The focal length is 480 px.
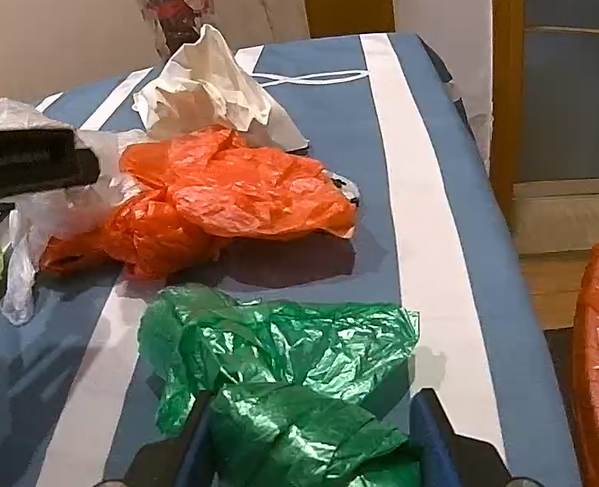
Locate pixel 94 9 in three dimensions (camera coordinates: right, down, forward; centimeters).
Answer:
(-42.4, -49.2, 83.5)

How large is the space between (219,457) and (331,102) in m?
0.279

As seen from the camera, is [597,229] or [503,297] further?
[597,229]

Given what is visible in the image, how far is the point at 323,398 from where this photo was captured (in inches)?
4.27

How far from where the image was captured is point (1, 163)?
12.8 centimetres

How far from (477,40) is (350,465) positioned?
93.1 centimetres

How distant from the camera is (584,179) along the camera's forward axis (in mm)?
1329

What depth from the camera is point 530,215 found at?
52.01 inches

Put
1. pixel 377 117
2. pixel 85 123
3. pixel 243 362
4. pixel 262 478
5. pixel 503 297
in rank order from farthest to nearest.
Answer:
pixel 85 123
pixel 377 117
pixel 503 297
pixel 243 362
pixel 262 478

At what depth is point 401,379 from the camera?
14.6cm

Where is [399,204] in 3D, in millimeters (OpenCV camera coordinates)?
(48, -19, 225)

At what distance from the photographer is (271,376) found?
12.0 centimetres

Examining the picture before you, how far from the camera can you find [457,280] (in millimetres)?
181

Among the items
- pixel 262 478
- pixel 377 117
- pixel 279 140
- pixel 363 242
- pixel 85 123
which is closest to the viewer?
pixel 262 478

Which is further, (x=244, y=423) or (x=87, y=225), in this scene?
(x=87, y=225)

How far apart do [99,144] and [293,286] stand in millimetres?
121

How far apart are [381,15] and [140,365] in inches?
32.44

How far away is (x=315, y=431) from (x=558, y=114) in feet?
4.602

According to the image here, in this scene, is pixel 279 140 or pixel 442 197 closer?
pixel 442 197

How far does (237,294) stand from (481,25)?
853 mm

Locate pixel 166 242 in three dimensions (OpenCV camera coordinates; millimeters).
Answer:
(-55, -1, 192)

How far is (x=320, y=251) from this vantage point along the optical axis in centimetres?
20.8

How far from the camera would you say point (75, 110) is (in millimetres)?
446
